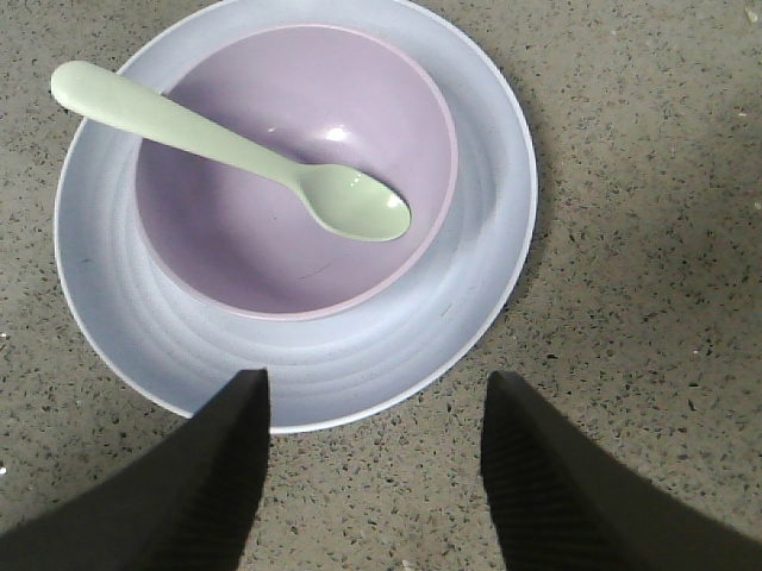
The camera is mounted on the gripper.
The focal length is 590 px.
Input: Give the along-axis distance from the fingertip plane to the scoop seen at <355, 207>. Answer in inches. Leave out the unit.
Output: 6.4
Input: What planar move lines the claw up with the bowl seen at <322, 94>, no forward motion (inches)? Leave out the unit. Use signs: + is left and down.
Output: (1.1, -1.8)
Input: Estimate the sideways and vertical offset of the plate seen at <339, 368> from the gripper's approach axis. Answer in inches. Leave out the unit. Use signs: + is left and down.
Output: (0.7, 2.2)
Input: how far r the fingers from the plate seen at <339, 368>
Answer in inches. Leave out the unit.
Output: 5.0
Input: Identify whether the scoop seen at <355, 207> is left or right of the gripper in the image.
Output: left
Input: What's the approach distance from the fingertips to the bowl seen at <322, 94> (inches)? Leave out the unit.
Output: 7.7
